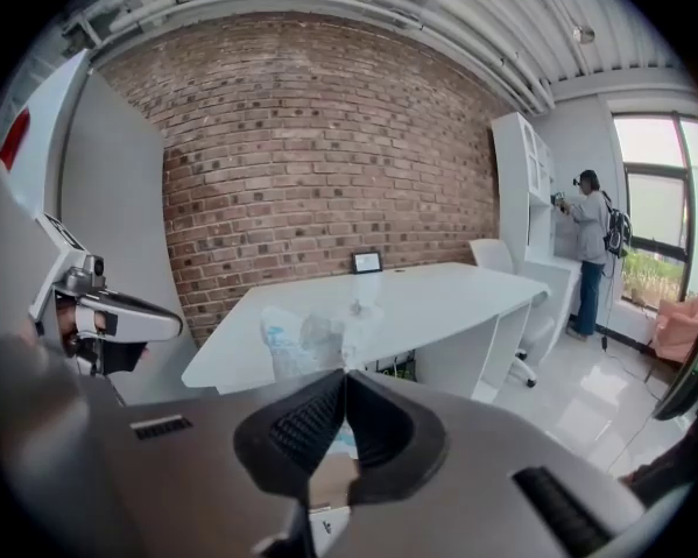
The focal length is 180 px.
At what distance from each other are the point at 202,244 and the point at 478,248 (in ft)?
5.017

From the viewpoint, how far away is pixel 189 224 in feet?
2.008

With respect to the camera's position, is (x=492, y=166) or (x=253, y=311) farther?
(x=492, y=166)

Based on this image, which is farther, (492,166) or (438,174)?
(492,166)

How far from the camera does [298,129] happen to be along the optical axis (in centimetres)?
66.4

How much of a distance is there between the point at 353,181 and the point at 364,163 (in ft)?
0.370

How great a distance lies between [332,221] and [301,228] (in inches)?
6.01

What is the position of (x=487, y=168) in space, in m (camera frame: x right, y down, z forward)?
(1.115, -0.901, 1.070)

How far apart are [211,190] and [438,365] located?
4.537 ft

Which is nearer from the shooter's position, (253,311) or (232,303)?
(253,311)

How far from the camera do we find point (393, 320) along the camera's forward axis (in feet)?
1.360

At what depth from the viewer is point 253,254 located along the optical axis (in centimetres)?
74.0

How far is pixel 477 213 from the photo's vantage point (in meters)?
1.120

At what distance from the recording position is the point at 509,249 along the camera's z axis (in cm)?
110.1

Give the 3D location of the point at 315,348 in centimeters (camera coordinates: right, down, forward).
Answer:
(-2.4, 4.9, 11.7)

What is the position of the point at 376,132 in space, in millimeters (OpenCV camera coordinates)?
(146, -775, 771)

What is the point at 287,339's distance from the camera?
12.4 cm

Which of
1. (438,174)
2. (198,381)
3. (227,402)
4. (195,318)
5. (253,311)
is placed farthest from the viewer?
(438,174)

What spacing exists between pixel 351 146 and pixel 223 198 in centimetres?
64.8

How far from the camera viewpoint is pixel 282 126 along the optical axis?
0.637 m

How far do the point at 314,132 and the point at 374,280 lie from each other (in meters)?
0.755

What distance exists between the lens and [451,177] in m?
0.977

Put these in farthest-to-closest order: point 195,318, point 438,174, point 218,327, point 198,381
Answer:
point 438,174 → point 195,318 → point 218,327 → point 198,381
